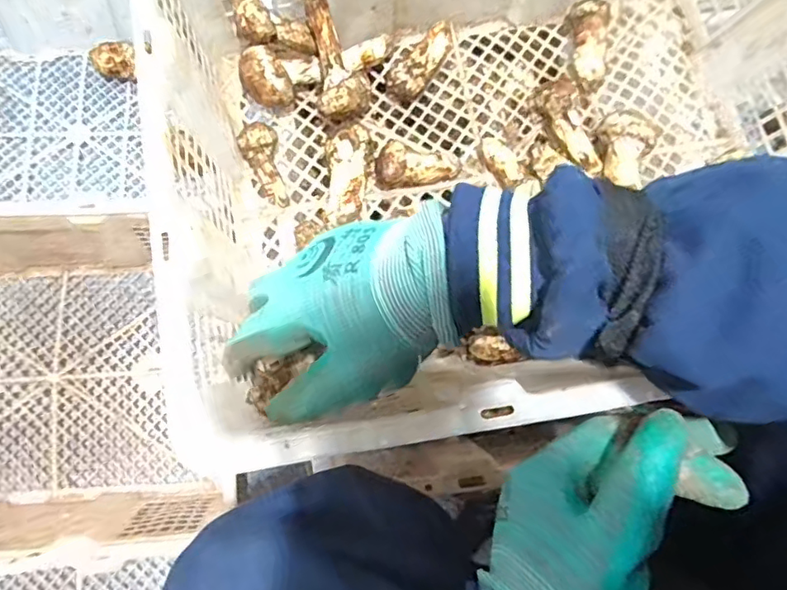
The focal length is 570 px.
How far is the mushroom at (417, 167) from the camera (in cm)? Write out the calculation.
Edges: (375, 171), (457, 164)
Physical size ≈ 6.7 cm
Size in the image = √((457 − 375)² + (171 − 164)²) = 82 px
Distance from the camera = focal length × physical size / size in the image = 570 × 6.7 / 82 = 46.6 cm
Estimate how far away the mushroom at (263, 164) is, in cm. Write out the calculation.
Edges: (257, 121), (274, 204)
Physical size ≈ 6.9 cm
Size in the image = √((274 − 257)² + (204 − 121)²) = 85 px
Distance from the camera = focal length × physical size / size in the image = 570 × 6.9 / 85 = 46.3 cm
